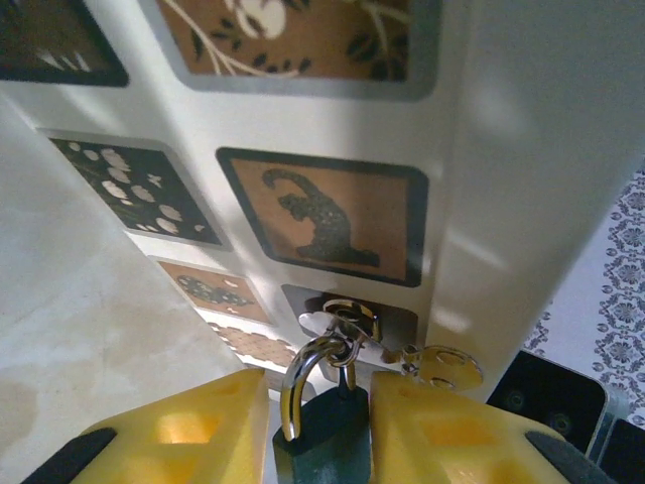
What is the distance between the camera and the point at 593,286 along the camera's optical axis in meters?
0.610

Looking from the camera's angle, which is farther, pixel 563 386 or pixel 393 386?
pixel 563 386

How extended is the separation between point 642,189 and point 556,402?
0.652 metres

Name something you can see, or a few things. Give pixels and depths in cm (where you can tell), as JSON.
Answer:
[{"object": "spare key", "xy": [435, 364]}, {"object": "padlock", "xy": [325, 436], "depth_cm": 8.0}, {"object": "small ring", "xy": [341, 315]}, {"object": "cream box", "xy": [524, 182]}]

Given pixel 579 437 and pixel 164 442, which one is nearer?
pixel 164 442

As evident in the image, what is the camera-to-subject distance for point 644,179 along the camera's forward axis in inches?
24.64

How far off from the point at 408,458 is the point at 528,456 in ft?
0.058

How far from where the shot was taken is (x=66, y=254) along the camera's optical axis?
0.077 m

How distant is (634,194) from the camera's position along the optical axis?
62.5cm

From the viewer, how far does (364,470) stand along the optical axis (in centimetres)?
8.6

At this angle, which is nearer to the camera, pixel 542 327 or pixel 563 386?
pixel 563 386

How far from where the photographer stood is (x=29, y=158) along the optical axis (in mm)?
67

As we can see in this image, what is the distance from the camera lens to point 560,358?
600mm

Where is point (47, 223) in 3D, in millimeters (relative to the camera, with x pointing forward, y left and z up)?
(72, 49, 4)

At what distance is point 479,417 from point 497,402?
0.112m

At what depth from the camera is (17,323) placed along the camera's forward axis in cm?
7.0

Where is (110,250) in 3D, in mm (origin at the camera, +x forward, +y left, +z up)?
(87, 45, -1)

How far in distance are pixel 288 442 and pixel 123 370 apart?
46 millimetres
